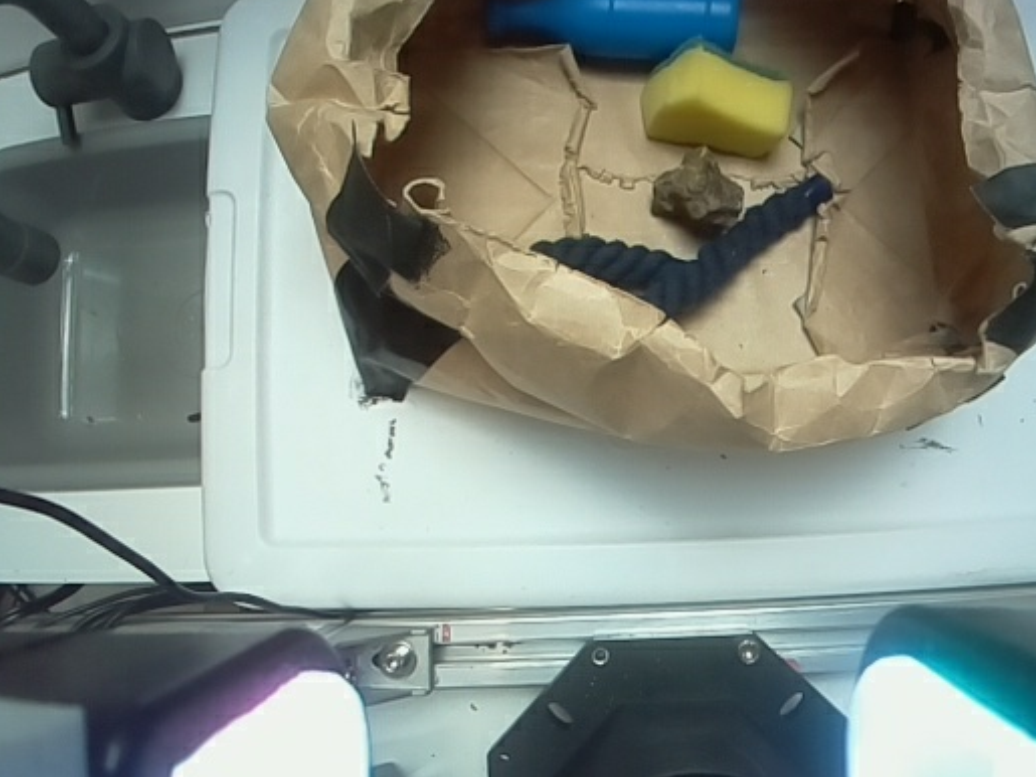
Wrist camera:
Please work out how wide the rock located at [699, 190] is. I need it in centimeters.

3.3cm

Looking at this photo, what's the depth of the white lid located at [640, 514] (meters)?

0.285m

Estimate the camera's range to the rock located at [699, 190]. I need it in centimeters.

27.5cm

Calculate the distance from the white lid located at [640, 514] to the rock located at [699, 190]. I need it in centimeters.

13.8cm

